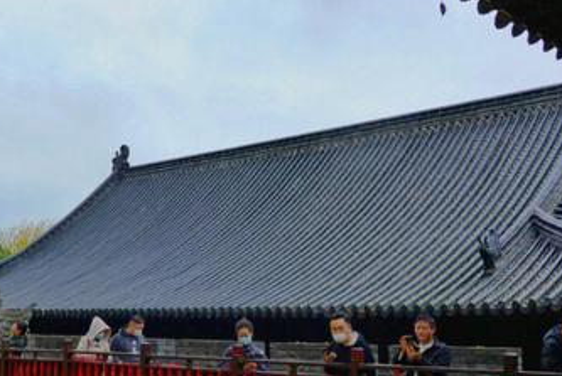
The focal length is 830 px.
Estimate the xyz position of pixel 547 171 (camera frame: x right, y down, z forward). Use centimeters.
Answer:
(468, -28, 1521)

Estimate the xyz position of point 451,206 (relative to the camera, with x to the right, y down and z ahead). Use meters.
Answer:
(3.15, 0.36, 15.84)

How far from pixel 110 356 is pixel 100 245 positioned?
12.3 meters

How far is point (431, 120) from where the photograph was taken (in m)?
18.8

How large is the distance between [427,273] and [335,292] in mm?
1523

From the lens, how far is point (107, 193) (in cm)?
2539

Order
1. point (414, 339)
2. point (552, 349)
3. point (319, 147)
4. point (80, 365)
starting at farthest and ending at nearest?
point (319, 147) > point (414, 339) > point (80, 365) > point (552, 349)

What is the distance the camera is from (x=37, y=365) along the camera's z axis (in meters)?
11.1

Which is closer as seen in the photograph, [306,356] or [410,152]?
[306,356]

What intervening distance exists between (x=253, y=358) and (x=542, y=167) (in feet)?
26.5

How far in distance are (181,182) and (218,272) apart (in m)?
6.63

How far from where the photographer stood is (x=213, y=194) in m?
21.4

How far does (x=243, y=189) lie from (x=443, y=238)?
707cm

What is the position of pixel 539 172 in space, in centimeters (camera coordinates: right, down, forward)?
(458, -26, 1536)

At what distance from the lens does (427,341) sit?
8.08m

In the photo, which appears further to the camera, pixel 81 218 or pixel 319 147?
pixel 81 218

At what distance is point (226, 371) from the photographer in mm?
9035

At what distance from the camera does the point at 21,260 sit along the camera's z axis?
944 inches

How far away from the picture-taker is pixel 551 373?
684cm

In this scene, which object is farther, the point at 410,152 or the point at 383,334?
the point at 410,152

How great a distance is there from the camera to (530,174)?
15478mm

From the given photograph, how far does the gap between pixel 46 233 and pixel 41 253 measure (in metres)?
1.00

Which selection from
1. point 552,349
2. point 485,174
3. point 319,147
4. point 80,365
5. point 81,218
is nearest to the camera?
point 552,349
